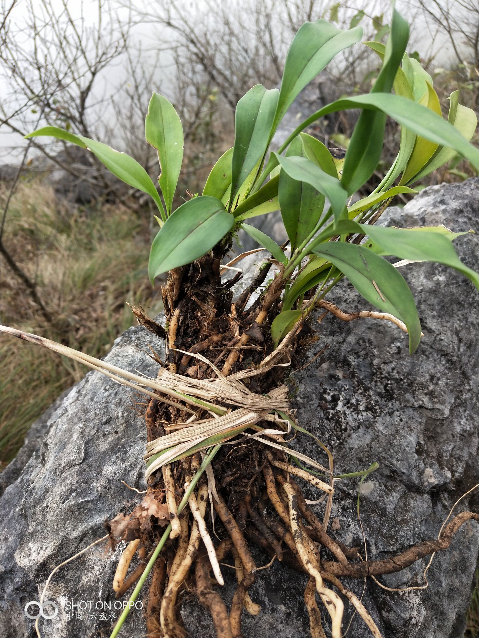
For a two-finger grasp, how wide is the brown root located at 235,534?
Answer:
It measures about 0.6 centimeters.
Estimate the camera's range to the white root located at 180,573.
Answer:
The camera is 25.2 centimeters from the white root located at 180,573.
